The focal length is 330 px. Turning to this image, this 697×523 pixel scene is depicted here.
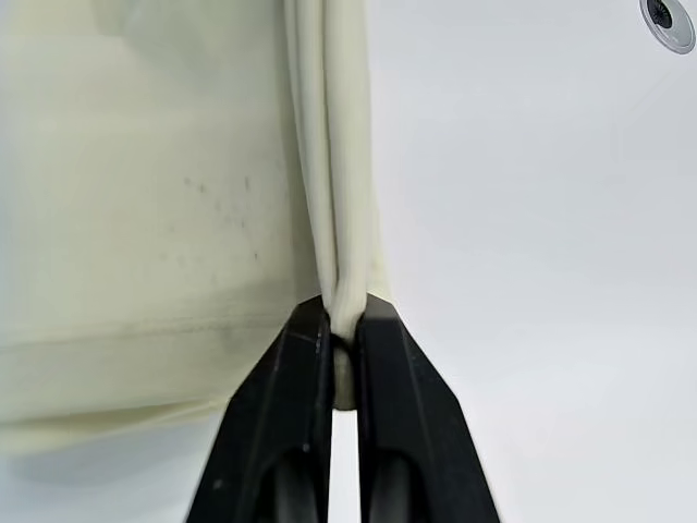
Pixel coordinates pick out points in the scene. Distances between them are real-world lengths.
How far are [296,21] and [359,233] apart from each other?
0.183ft

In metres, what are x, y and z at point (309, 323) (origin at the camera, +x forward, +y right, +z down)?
(0.071, -0.008, 0.009)

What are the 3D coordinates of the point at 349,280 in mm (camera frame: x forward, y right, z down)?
(79, 0, 0)

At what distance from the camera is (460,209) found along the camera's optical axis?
18.6 centimetres

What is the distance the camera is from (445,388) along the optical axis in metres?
0.063

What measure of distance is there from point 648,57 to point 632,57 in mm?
19

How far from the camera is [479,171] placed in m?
0.195

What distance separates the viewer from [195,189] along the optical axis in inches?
4.61

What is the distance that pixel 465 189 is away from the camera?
19.0cm

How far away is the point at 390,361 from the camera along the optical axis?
2.59 inches

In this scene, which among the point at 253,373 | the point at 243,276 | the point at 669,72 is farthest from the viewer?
the point at 669,72

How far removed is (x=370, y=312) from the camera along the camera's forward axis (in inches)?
2.93

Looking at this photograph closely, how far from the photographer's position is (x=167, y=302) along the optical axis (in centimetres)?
11.0

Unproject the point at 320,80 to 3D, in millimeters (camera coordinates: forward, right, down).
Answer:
(84, -7, -51)

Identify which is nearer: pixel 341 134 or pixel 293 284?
pixel 341 134

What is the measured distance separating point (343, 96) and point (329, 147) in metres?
0.013

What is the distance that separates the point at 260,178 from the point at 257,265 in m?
0.033

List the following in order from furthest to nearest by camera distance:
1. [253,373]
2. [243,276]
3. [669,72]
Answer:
[669,72]
[243,276]
[253,373]

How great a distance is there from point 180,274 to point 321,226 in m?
0.058

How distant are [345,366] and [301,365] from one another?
0.015 metres

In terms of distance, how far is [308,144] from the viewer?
84 millimetres

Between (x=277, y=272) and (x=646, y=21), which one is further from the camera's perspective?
(x=646, y=21)

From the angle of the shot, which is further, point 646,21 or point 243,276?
point 646,21
